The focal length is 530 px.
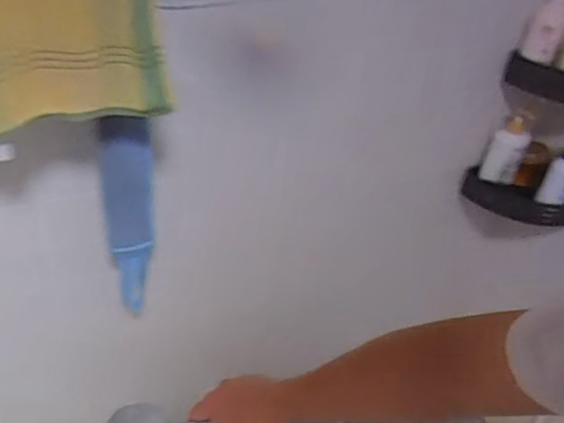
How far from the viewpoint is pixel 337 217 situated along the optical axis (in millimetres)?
1360

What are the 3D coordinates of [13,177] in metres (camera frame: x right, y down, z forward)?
(-0.416, -0.053, 0.807)

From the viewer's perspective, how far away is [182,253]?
1.15 meters

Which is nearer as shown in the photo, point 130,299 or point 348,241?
point 130,299

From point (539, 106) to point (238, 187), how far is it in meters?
0.70

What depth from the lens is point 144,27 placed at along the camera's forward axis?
0.66m

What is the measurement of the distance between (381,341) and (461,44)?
2.567 ft

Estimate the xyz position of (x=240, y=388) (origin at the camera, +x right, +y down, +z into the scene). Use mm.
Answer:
(-48, 204, 611)

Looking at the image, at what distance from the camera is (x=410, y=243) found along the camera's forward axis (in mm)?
1479

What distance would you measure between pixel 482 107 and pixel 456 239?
366 mm

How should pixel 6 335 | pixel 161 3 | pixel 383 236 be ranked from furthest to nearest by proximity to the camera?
pixel 383 236, pixel 6 335, pixel 161 3

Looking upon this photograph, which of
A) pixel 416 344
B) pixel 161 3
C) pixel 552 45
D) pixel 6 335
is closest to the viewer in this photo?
pixel 416 344

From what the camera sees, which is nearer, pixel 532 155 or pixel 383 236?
pixel 532 155

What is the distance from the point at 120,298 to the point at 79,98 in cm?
50.5

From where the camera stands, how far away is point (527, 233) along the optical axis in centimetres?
146.3

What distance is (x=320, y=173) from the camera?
1.21m

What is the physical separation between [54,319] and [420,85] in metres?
0.87

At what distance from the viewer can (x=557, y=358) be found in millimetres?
389

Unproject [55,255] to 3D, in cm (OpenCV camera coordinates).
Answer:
(-40.8, 7.9, 94.3)

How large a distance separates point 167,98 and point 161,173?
0.817ft

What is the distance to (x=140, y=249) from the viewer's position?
984 mm

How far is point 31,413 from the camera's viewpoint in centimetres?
117.2

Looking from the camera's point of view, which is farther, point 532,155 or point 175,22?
point 532,155
